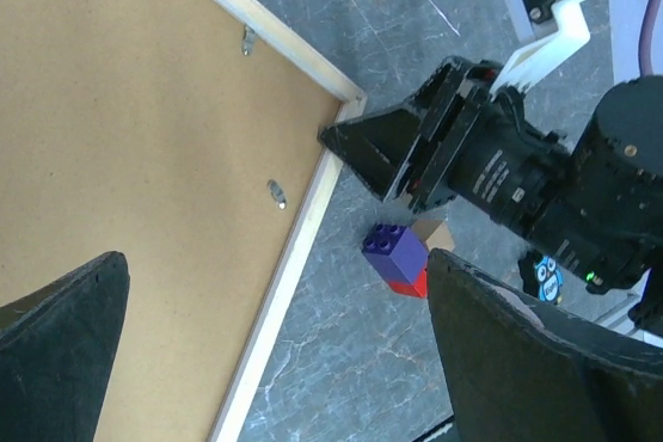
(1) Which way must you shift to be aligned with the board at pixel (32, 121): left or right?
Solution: Left.
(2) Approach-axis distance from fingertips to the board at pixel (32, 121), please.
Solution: 5.0 in.
